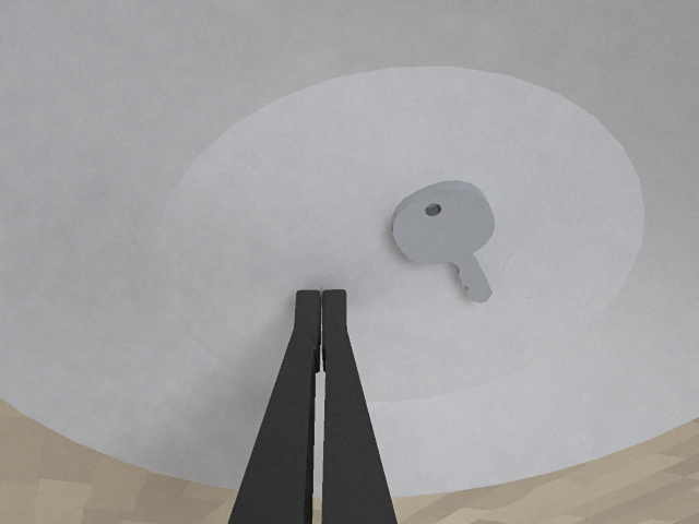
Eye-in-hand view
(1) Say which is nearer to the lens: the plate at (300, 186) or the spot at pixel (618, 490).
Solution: The nearer one is the plate at (300, 186).
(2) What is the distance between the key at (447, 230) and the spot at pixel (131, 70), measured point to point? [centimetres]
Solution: Just about 7.8 centimetres.
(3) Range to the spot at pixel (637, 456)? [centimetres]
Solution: Looks like 26.0 centimetres.
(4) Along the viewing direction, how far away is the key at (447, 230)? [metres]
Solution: Looks like 0.127 metres.
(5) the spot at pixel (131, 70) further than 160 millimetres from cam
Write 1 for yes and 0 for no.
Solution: 0
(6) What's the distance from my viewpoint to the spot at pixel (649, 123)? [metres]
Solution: I'd say 0.108 metres.
